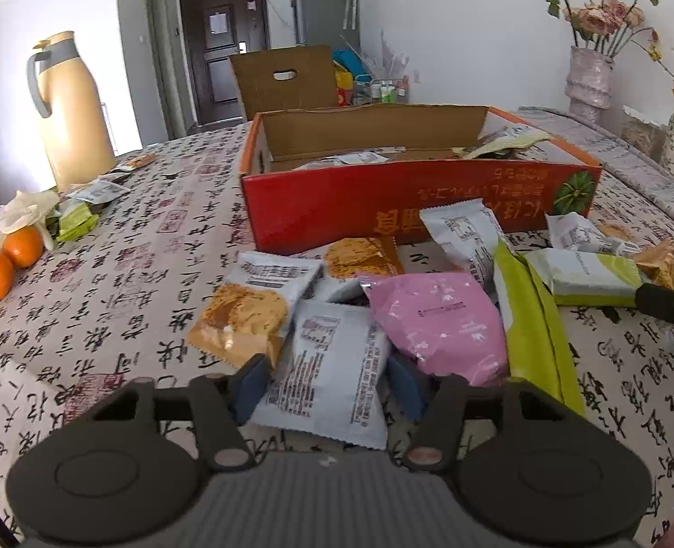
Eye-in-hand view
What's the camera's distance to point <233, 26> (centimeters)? 340.3 centimeters
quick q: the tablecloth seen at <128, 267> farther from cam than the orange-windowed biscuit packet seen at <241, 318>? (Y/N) Y
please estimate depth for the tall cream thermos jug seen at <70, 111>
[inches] 15.1 inches
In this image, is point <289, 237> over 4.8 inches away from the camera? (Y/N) Y
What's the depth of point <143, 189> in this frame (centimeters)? 39.2 centimeters
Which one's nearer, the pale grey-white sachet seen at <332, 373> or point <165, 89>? the pale grey-white sachet seen at <332, 373>
